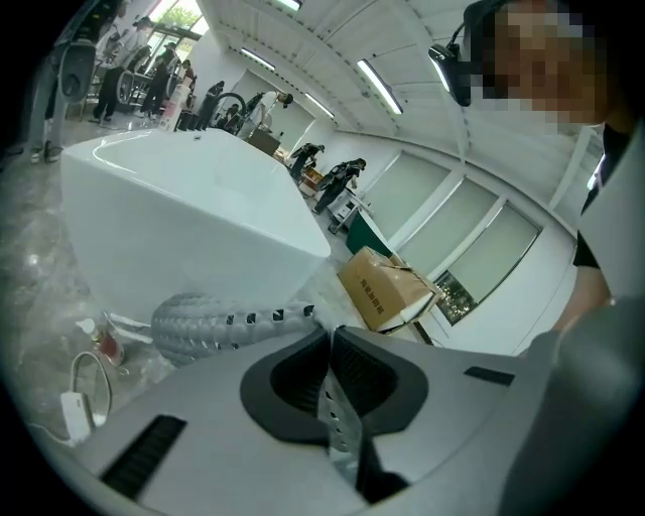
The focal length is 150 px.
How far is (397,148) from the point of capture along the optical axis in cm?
329.7

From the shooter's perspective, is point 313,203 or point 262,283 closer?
point 262,283

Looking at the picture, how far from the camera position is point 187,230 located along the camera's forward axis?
234 millimetres

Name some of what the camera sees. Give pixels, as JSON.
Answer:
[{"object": "mat", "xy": [212, 323]}, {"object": "white bathtub", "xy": [181, 222]}]

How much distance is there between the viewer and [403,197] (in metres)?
3.04

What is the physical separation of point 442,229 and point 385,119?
2906mm

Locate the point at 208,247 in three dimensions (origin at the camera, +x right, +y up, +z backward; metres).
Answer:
(-0.249, 0.016, -0.274)

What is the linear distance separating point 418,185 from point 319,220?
90.12 inches

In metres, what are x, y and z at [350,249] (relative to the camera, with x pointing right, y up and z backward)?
(0.436, 0.106, -2.775)

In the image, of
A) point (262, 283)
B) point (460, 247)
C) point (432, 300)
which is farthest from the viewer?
point (460, 247)

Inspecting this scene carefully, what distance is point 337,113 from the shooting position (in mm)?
3935

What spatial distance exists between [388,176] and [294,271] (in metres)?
3.94

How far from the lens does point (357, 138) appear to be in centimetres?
441.5

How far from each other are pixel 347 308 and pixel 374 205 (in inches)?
114.93

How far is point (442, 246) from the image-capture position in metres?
2.36

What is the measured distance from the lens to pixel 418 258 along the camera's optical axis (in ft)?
8.56

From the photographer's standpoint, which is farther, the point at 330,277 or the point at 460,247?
the point at 460,247

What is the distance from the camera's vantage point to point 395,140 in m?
3.37
